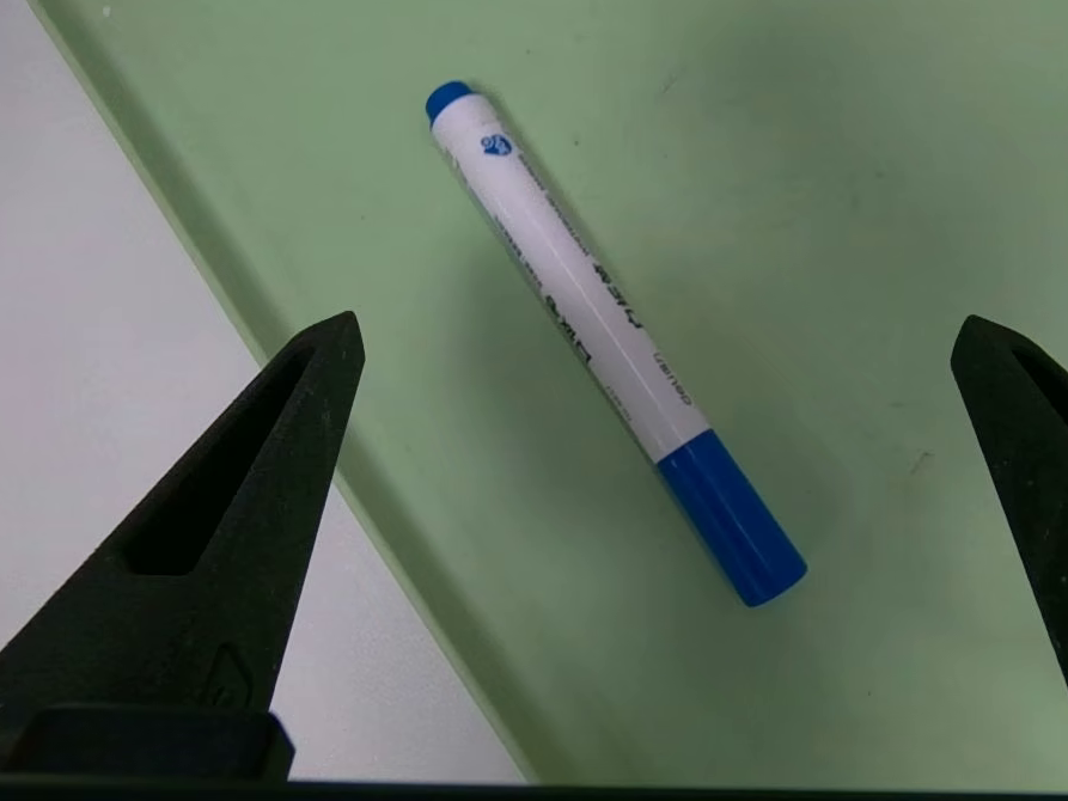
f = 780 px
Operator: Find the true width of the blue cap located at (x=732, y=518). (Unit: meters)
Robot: Around 0.015 m across.
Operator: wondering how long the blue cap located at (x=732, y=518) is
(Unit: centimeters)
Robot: Probably 3.8 cm.
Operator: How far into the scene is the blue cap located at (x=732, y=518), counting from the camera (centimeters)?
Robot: Estimated at 17.0 cm.
